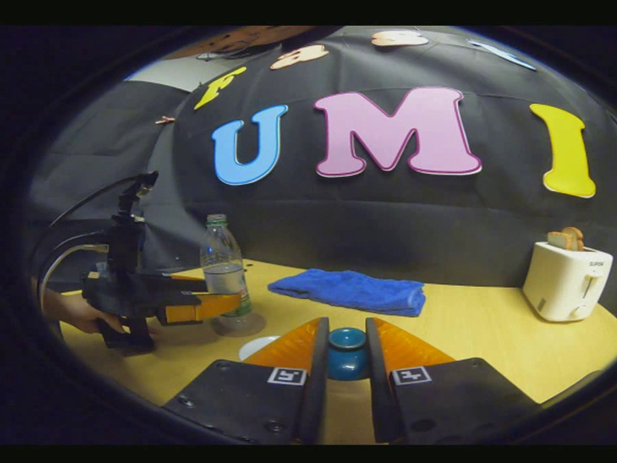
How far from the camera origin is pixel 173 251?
734mm

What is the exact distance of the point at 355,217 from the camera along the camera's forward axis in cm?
50.0

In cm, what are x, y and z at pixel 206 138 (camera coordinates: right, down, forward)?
(-42.5, -42.6, 64.0)

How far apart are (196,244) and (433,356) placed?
0.90 meters

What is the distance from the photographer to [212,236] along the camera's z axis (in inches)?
10.75

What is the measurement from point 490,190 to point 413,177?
19.2 centimetres

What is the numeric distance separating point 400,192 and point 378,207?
0.07m

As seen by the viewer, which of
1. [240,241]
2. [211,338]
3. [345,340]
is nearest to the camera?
[345,340]

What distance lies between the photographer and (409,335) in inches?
3.86

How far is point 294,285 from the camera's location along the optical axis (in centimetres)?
45.7

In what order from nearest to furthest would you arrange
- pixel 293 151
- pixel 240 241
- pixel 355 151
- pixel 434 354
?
1. pixel 434 354
2. pixel 355 151
3. pixel 293 151
4. pixel 240 241

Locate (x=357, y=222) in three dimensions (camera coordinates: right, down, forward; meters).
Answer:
(0.118, -0.025, 0.502)

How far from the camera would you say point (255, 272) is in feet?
2.03

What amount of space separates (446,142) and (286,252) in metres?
0.56

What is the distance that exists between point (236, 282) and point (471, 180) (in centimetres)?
50.6

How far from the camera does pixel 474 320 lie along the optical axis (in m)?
0.23

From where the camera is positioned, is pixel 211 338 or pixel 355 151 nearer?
pixel 211 338

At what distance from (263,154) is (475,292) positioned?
0.71m

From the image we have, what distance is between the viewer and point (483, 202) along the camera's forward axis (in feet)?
1.08

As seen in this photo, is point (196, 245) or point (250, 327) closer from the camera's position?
point (250, 327)

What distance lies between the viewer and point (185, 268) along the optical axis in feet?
2.49

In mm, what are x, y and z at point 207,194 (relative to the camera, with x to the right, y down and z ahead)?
(-397, -168, 715)

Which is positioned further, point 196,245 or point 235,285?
point 196,245
